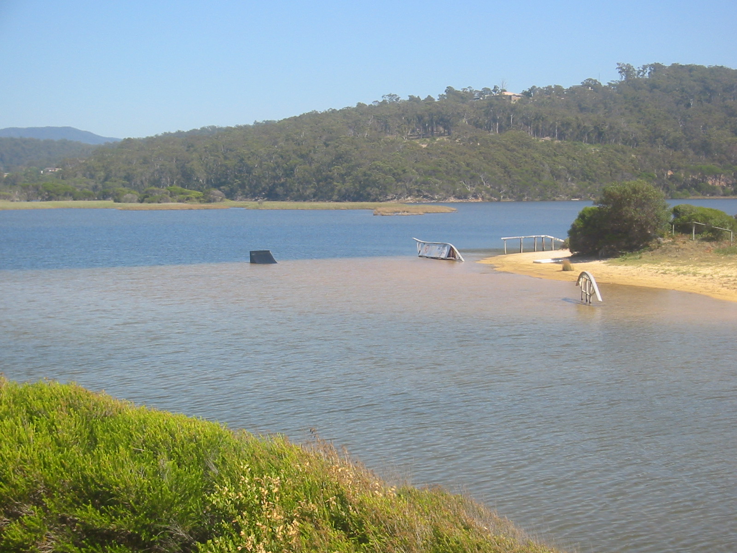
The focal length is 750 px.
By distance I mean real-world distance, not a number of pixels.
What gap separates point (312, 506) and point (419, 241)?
40.9 m

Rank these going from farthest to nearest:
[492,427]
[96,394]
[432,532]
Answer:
[492,427]
[96,394]
[432,532]

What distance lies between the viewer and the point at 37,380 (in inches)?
530

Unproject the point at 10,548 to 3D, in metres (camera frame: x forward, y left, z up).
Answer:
(5.11, 2.45, -1.86)

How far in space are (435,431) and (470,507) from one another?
431cm

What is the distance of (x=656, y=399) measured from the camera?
40.1 feet

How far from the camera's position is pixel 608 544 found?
710 cm

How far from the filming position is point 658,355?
51.8 ft

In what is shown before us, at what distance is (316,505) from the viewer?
5352 mm

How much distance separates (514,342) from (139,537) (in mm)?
13235

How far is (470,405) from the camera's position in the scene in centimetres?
1200

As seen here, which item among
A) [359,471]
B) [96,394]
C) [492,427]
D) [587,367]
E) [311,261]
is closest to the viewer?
[359,471]

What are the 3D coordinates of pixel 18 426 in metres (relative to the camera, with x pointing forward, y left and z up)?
(6.36, 2.98, -1.28)

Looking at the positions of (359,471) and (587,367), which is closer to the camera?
(359,471)

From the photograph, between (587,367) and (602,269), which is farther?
(602,269)

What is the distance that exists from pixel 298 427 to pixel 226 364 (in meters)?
4.83

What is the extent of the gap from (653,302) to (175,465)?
68.2 feet

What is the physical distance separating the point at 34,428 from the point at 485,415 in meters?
6.79

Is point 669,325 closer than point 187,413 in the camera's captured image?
No

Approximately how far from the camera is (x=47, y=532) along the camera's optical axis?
5.10 m

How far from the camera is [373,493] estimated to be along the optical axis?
18.6ft

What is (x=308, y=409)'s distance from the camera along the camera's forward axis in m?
11.7

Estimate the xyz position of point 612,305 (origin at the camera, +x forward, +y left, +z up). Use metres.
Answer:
(23.38, -7.65, -0.92)
